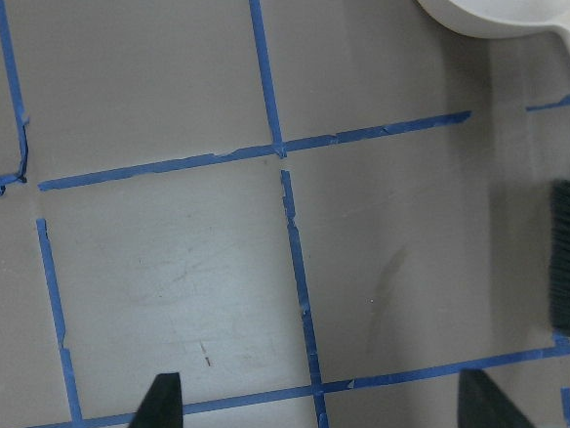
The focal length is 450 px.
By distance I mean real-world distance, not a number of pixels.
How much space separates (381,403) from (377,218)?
0.592ft

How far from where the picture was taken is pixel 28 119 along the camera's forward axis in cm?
43.0

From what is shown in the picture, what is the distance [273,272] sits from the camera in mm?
436

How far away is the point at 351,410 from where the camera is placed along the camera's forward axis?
17.32 inches

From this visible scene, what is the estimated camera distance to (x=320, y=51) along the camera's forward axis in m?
0.428

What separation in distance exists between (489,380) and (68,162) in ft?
1.353

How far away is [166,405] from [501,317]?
0.396 m

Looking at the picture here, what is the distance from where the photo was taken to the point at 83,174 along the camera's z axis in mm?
432

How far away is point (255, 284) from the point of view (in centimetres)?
43.6

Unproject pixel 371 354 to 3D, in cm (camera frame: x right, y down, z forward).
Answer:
(8.4, 13.6, 43.8)

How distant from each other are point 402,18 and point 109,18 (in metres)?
0.275

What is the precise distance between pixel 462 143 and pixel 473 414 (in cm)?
34.2

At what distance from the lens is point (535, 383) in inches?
17.26

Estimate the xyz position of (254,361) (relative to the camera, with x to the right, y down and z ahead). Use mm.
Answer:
(-30, 143, 438)

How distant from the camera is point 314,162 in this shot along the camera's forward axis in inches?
17.02

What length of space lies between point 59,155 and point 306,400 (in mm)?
336

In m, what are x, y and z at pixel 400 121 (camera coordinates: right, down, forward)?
(0.109, -0.087, 0.431)

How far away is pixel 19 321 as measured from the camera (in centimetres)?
43.7
